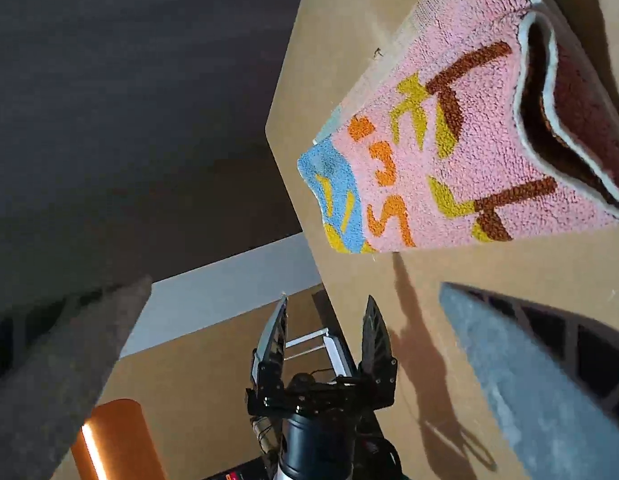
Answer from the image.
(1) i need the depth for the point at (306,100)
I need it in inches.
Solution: 20.7
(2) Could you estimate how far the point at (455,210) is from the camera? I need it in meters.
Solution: 0.279
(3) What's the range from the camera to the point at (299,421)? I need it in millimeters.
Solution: 414
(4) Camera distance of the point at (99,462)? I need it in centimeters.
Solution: 212.8
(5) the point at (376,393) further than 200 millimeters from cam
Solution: yes
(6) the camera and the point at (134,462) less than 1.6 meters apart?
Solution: no
